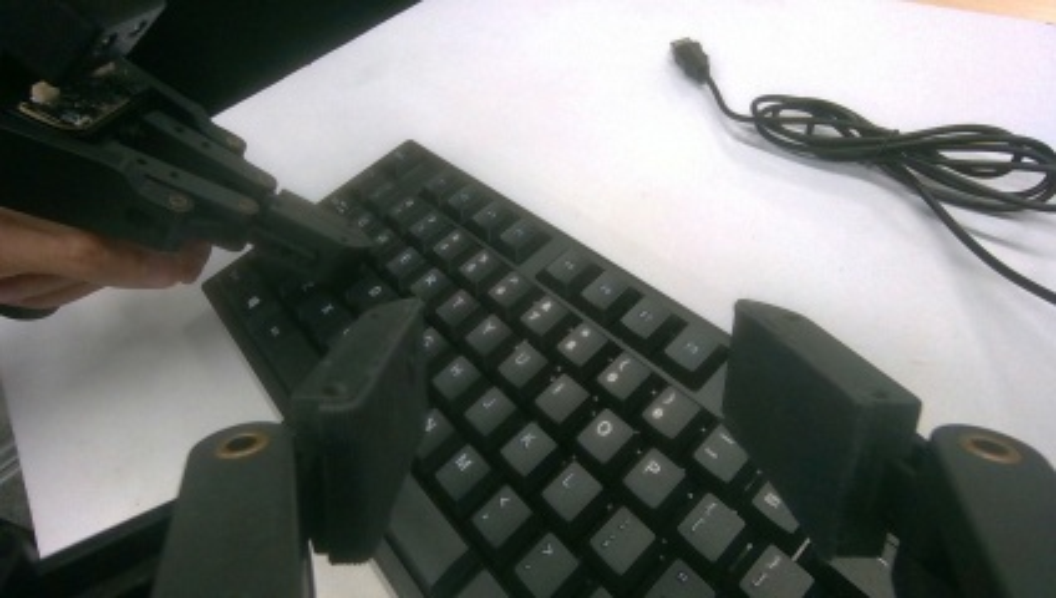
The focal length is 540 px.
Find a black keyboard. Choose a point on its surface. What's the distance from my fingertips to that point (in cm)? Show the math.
Where the fingertips would meet: at (570, 331), depth ≈ 11.2 cm
Black keyboard: at (589, 492), depth ≈ 15.4 cm
Forward = object depth − fingertip depth = 15.4 − 11.2 = 4.2 cm
Right of the fingertips ≈ 0.9 cm
Down from the fingertips ≈ 4.8 cm
Straight-line distance = √(forward² + right² + down²) = √(4.2² + 0.9² + 4.8²) = 6.4 cm
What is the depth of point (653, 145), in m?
0.280
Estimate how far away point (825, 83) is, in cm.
28.6
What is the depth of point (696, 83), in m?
0.309
